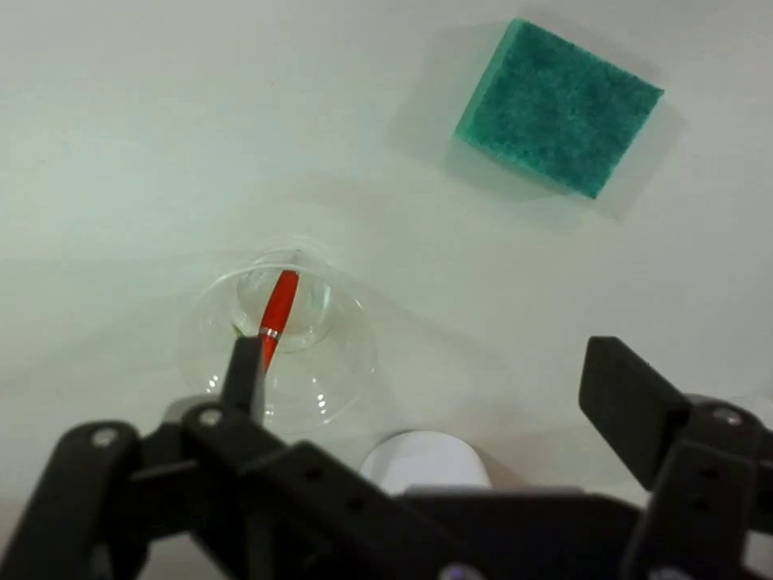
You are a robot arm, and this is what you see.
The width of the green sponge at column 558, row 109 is 8 centimeters.
